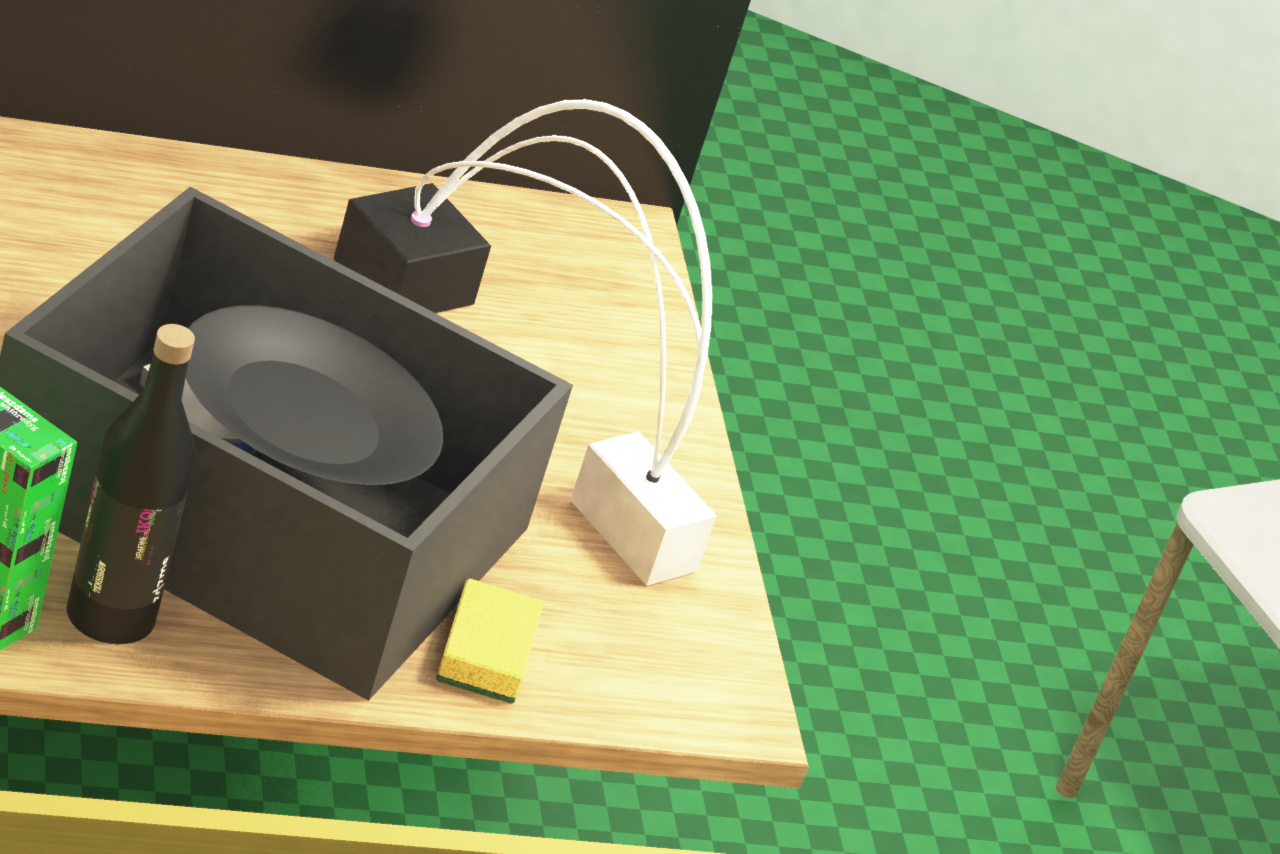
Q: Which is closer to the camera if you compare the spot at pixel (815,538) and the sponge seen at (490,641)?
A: The sponge seen at (490,641).
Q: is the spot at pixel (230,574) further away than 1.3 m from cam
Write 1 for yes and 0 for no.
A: 1
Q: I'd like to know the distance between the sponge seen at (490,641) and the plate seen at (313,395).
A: ~0.27 m.
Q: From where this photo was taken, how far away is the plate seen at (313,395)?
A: ~3.18 m.
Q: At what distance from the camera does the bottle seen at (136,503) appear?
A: ~2.95 m.
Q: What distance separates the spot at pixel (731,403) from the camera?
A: ~4.87 m.
